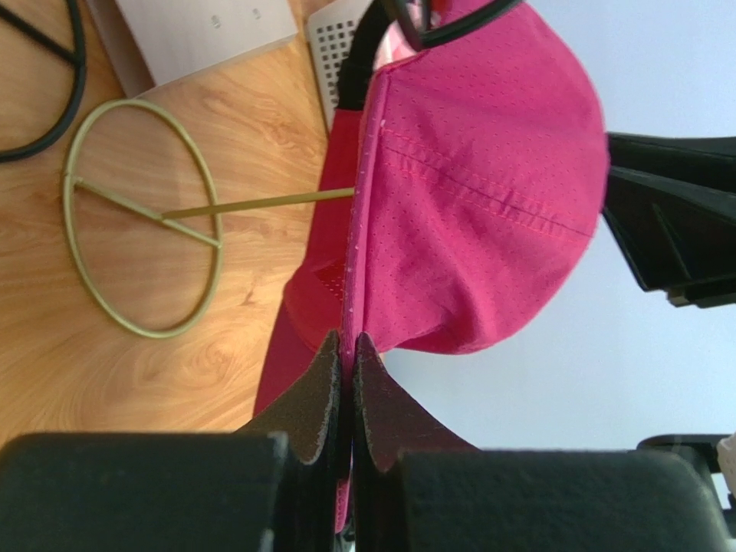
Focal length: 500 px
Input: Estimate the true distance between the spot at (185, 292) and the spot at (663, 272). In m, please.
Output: Approx. 0.290 metres.
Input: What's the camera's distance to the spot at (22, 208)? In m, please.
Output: Approx. 0.212 metres.
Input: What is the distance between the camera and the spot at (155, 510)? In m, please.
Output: Approx. 0.030 metres.
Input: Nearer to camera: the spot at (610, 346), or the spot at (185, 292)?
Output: The spot at (185, 292).
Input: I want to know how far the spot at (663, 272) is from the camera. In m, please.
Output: Approx. 0.280 metres.
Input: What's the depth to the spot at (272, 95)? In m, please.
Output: Approx. 0.498 metres.
